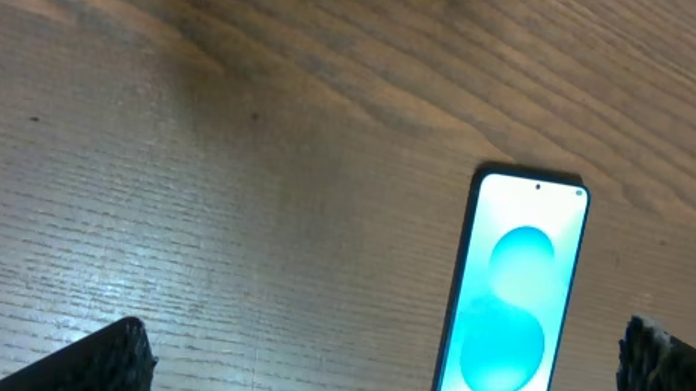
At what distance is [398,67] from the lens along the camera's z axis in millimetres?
240

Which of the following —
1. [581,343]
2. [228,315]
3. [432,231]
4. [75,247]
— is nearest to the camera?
[75,247]

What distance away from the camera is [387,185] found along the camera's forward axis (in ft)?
0.817

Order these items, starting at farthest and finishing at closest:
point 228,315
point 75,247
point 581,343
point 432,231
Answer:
point 581,343 > point 432,231 > point 228,315 > point 75,247

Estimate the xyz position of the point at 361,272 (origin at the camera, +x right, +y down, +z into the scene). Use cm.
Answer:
(0.8, 3.9, 25.3)

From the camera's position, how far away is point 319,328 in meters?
0.252

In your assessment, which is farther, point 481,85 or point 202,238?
point 481,85

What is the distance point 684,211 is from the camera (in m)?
0.306

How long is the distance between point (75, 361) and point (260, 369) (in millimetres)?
177

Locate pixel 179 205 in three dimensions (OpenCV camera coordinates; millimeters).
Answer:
(-74, 4, 226)

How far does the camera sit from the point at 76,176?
8.40 inches

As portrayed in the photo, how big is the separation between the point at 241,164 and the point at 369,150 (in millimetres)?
61

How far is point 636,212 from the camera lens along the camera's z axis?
295mm

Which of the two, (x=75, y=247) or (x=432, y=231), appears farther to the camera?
(x=432, y=231)

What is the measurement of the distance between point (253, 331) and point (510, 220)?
14.3 cm

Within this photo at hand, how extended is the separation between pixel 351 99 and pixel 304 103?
0.023 m

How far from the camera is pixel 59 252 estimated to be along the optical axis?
0.710 feet

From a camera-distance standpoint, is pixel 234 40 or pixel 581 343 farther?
pixel 581 343

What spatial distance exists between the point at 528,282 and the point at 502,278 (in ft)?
0.058

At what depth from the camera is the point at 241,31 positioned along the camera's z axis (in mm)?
220

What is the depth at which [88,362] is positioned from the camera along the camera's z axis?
0.270 feet

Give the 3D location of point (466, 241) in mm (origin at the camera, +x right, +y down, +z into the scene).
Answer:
(63, 25, 259)

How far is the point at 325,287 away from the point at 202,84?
112mm
